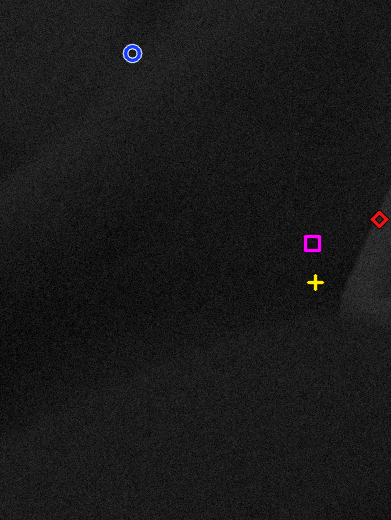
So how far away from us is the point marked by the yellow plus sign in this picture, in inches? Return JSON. {"estimate_in": 6.2}
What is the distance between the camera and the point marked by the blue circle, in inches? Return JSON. {"estimate_in": 7.7}
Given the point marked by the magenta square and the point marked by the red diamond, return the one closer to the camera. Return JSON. {"estimate": "point marked by the red diamond"}
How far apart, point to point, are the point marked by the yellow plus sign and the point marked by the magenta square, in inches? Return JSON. {"estimate_in": 0.3}
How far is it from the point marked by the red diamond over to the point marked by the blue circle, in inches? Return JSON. {"estimate_in": 5.0}
